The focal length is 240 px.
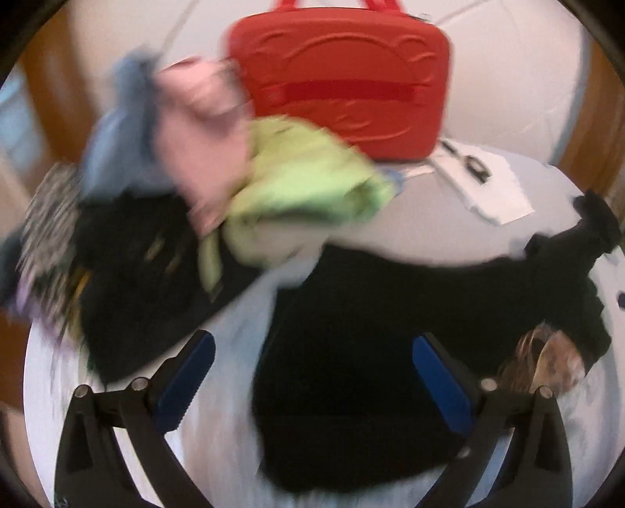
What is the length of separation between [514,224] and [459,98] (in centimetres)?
41.0

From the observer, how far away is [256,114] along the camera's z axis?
247 mm

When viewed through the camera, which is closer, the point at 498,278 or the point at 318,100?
the point at 498,278

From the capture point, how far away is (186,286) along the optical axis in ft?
0.639

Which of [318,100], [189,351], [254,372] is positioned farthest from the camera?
[318,100]

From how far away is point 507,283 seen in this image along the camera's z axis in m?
0.180

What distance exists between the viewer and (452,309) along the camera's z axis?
6.99 inches

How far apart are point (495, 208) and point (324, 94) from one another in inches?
10.44

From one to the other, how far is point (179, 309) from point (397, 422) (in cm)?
19.9

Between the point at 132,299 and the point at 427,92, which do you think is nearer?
the point at 132,299

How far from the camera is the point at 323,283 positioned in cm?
20.1

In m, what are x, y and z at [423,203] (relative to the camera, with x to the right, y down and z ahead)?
(0.133, -0.072, 0.255)

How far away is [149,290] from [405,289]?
0.223 metres

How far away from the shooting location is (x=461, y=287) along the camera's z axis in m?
0.187

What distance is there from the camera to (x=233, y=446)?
0.447ft

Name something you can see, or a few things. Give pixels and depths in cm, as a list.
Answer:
- red bag [340,90]: 22.9 cm
- black garment [352,391]: 14.9 cm

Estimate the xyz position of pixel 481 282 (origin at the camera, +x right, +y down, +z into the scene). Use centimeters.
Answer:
(16.3, 1.7, 18.7)

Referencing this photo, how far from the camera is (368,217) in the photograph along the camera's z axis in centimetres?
24.6
